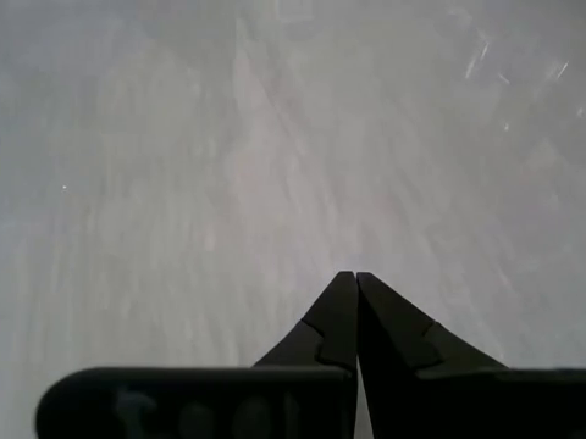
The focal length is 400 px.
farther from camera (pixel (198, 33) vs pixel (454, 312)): Pixel (198, 33).
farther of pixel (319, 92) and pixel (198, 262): Pixel (319, 92).
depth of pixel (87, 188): 14.3 cm.
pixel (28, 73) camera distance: 17.5 cm.
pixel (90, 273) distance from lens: 12.6 cm.
